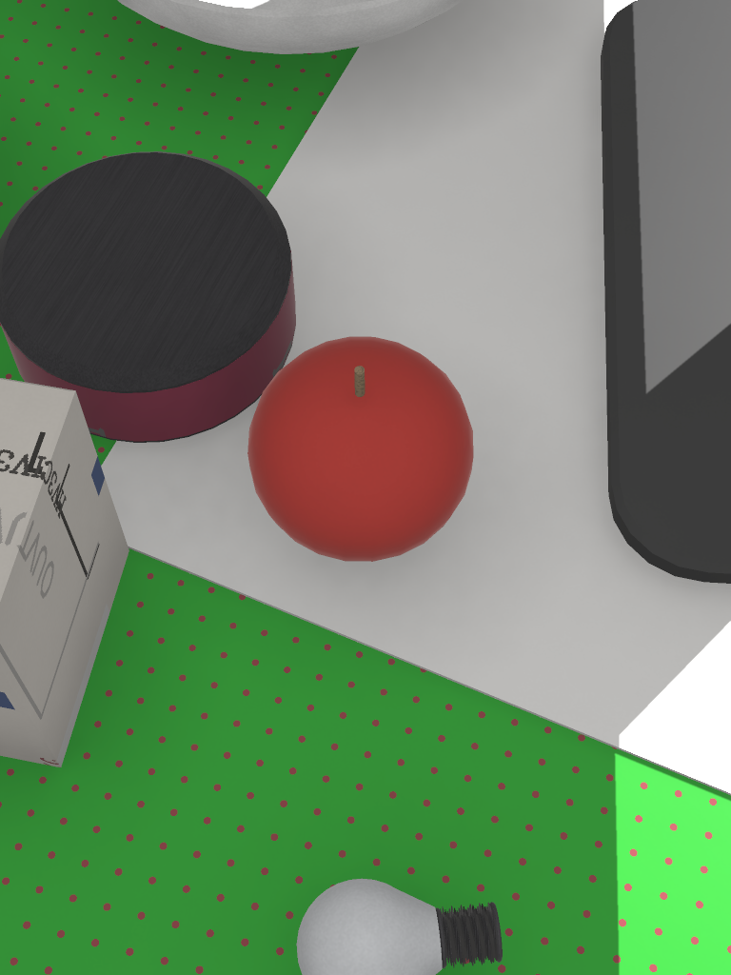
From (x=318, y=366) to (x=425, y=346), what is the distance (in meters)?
0.074

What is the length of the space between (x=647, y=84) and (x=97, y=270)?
193mm

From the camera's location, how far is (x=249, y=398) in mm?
410

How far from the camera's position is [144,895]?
0.351m

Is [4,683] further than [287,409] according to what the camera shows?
No

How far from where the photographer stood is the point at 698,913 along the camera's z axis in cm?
34.8

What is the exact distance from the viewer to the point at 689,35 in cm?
47.6

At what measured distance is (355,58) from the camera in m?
0.486

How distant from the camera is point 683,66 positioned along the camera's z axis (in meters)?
0.470

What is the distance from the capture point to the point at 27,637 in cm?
32.1

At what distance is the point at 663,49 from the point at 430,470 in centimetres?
20.1

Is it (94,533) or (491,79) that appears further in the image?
(491,79)

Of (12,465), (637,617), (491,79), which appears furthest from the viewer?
(491,79)

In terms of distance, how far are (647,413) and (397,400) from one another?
0.287ft

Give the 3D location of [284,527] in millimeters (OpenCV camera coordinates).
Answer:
(-21, 11, 371)

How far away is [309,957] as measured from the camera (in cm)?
32.1

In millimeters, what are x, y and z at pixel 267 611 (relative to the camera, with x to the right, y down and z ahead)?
(-26, 34, 388)

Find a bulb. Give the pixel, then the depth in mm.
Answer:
(391, 933), 318 mm
